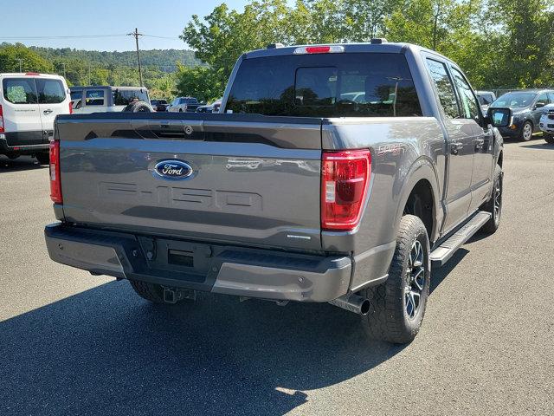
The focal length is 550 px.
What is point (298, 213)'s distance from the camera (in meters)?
2.87

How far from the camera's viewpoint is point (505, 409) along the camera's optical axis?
9.52 ft

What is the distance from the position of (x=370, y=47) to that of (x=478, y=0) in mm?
41794

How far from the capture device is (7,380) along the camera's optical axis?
3252 mm

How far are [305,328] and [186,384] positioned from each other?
3.58 feet

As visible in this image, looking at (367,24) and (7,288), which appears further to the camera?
(367,24)

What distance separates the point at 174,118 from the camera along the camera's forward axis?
3062mm

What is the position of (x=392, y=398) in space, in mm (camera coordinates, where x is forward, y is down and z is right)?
(3027, 1043, 634)

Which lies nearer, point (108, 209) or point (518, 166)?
point (108, 209)

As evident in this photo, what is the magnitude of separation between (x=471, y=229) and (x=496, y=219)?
6.23 feet

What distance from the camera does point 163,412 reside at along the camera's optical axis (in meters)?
2.89

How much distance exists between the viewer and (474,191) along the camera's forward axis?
535cm

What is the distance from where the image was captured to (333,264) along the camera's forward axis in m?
2.81

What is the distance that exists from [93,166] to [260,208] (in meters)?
1.16

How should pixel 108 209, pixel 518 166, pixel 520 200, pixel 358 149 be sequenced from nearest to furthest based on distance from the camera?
1. pixel 358 149
2. pixel 108 209
3. pixel 520 200
4. pixel 518 166

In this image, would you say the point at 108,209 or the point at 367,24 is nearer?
the point at 108,209

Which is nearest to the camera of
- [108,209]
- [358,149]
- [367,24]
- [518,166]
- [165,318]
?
[358,149]

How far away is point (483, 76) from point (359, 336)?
4168 cm

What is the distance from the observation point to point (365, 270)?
3045mm

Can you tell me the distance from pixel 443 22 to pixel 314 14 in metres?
12.4

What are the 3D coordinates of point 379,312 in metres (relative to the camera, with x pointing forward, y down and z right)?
(3.47, 0.66, 0.64)

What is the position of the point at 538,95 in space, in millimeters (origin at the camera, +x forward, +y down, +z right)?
(20531, -4174, 9749)

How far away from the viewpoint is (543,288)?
188 inches
